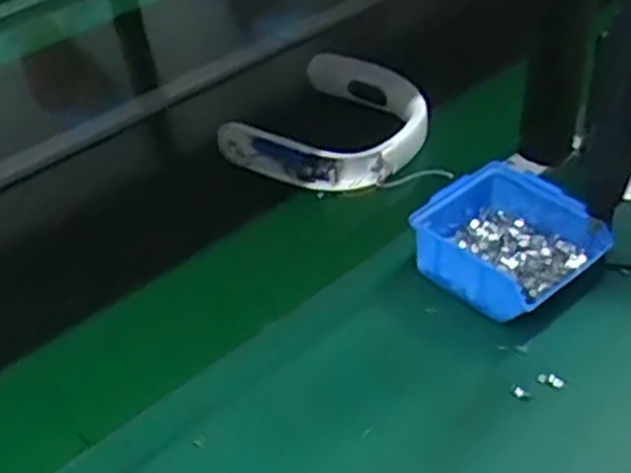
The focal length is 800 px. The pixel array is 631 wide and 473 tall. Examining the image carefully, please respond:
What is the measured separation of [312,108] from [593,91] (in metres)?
0.46

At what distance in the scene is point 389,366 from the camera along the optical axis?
687mm

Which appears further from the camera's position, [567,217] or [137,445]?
[567,217]

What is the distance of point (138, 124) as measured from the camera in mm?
1400

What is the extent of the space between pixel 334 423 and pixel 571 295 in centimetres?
25.2

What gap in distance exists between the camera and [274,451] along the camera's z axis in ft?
2.20

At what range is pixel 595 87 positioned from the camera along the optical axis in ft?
2.51

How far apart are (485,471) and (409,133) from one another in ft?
1.52

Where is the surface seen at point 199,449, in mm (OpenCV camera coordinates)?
(-97, 179, 666)

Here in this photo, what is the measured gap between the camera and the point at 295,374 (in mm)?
684

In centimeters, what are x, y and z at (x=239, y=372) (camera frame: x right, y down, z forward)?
(-6.6, 11.8, 68.9)

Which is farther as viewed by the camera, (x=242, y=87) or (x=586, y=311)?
(x=242, y=87)

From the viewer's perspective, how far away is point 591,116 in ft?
2.76

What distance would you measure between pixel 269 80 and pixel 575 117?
48.2cm

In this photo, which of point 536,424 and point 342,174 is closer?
point 536,424

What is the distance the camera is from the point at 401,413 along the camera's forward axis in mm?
669

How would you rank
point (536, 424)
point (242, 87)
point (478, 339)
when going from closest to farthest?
point (536, 424) < point (478, 339) < point (242, 87)

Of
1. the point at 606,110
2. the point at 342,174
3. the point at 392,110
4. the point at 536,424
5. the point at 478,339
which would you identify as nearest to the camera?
the point at 536,424

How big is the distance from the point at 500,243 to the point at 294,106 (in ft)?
1.57

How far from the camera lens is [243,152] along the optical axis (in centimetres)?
92.0

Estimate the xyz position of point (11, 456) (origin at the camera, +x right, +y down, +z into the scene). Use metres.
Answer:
(-0.398, 0.288, 1.030)

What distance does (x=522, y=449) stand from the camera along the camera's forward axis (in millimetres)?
632

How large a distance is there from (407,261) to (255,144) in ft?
0.85
